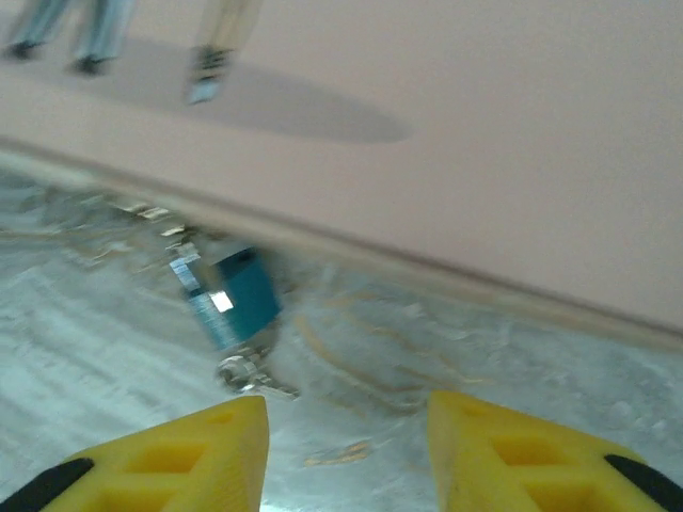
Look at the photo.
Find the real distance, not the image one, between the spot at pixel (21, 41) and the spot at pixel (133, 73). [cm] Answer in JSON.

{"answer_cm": 2.5}

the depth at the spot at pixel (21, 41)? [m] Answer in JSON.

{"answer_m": 0.079}

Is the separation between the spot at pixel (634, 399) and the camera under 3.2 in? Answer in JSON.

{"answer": false}

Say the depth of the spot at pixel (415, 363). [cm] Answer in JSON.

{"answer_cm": 14.4}

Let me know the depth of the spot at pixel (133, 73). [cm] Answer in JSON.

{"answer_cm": 7.5}

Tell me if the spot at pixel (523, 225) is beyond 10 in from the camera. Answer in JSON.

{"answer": false}

